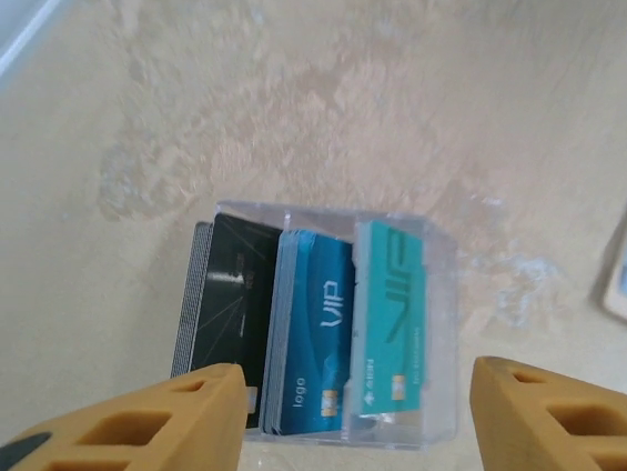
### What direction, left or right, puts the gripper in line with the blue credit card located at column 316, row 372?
Should be left.

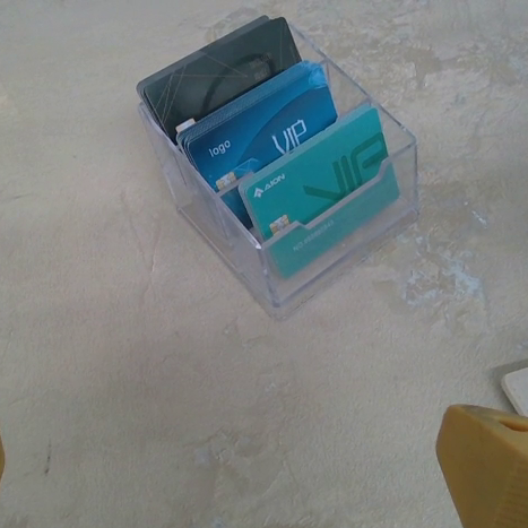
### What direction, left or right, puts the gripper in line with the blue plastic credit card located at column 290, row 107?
Should be right.

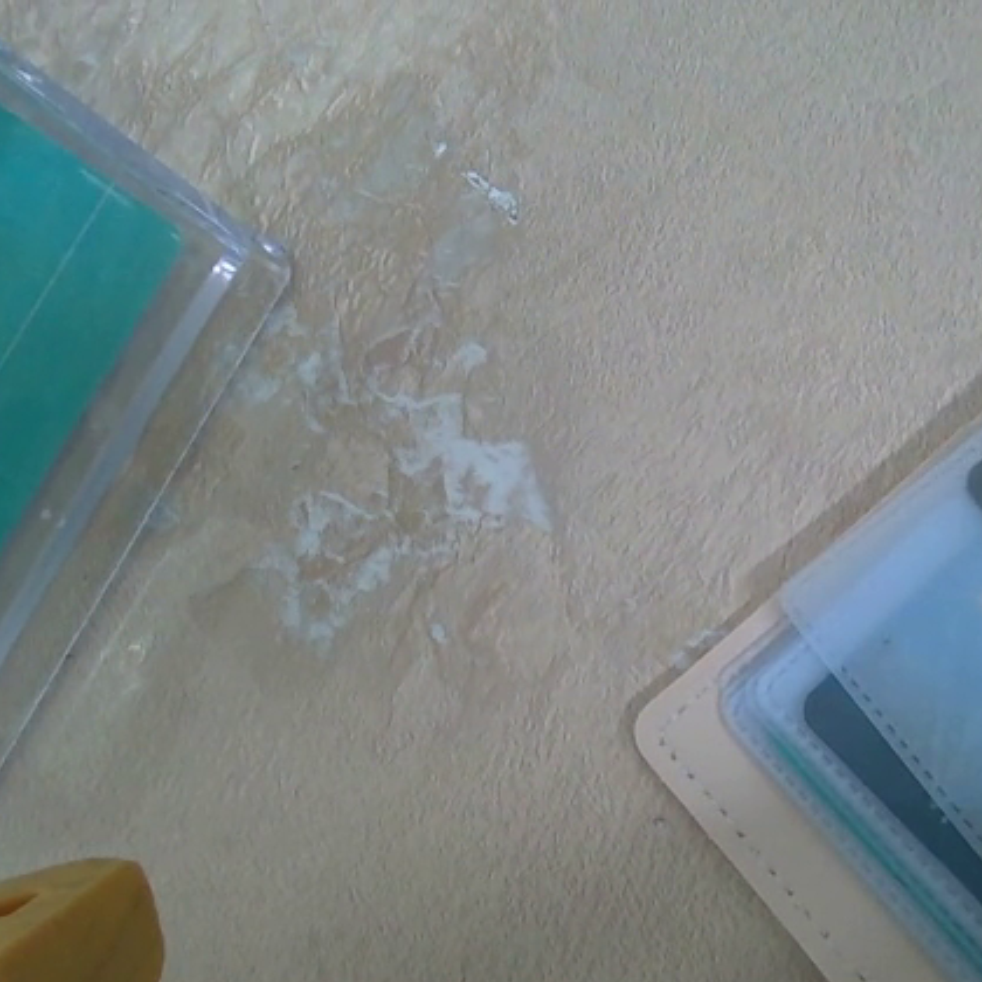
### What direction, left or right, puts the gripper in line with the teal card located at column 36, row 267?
Should be left.

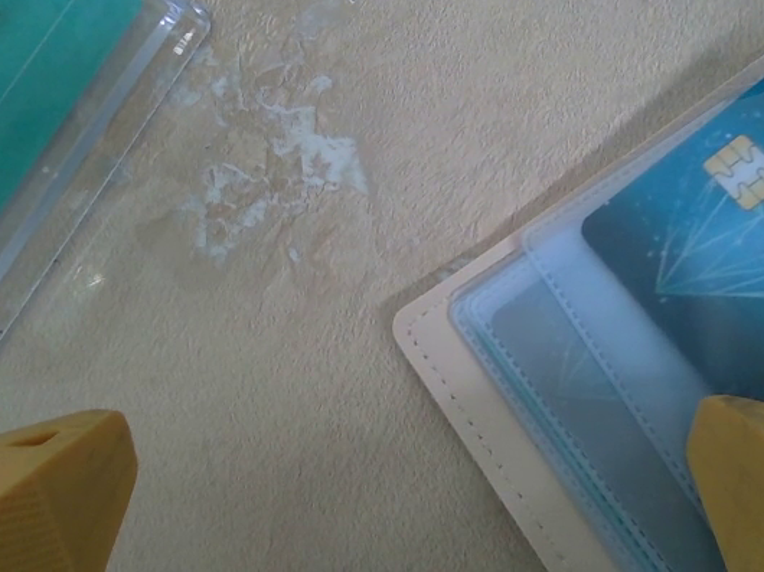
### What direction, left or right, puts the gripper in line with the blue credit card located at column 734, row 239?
Should be right.

